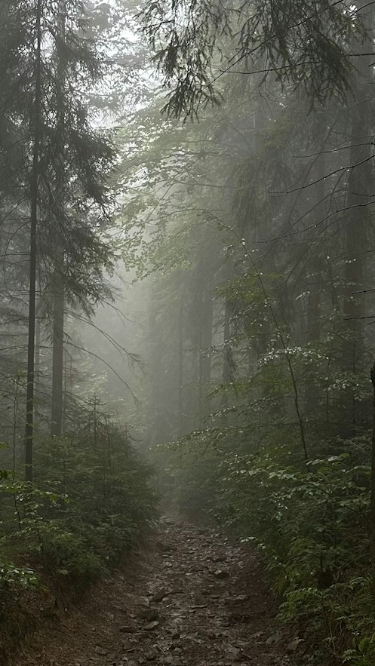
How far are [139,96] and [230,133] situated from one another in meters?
2.78

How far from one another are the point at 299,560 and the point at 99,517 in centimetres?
377

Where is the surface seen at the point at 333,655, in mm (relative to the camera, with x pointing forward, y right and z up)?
(5400, 1159, -2554)

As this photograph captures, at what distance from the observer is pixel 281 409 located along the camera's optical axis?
37.7 feet

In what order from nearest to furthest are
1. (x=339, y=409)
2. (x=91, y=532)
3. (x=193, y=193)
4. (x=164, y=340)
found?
(x=91, y=532), (x=339, y=409), (x=193, y=193), (x=164, y=340)

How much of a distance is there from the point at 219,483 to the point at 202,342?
817 centimetres

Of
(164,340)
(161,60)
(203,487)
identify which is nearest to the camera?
(161,60)

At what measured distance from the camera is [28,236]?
47.5 ft

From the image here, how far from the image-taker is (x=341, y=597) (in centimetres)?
587

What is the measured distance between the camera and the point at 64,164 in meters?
11.4

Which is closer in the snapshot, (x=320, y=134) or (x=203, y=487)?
(x=320, y=134)

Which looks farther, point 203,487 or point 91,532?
point 203,487

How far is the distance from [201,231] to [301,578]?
1315 centimetres

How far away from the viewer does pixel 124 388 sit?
34761 millimetres

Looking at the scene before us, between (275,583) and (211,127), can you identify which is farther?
(211,127)

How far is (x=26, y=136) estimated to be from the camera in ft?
35.4

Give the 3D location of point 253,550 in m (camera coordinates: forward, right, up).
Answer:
(9.98, 0.97, -3.17)

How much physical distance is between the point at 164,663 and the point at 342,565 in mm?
1916

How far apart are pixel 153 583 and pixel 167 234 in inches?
423

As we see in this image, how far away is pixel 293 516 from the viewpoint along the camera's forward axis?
772cm

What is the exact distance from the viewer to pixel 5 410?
575 inches

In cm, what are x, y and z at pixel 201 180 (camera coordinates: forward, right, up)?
(1938, 37, 419)

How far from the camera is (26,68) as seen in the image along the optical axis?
1070 cm
